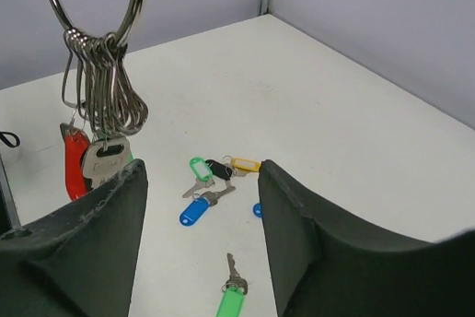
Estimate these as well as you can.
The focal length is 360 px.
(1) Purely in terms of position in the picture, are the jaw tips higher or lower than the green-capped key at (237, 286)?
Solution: Higher.
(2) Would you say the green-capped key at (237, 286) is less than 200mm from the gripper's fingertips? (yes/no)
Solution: No.
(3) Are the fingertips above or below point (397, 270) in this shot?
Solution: Above.
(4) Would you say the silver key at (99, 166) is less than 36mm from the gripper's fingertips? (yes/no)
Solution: No.
